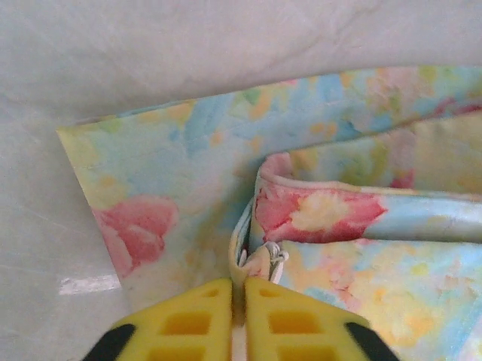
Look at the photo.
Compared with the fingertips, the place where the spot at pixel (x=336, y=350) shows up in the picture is lower.
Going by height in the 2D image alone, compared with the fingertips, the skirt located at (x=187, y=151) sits higher.
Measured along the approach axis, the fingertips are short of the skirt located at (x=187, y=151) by 3 centimetres.
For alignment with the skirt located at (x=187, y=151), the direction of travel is left.
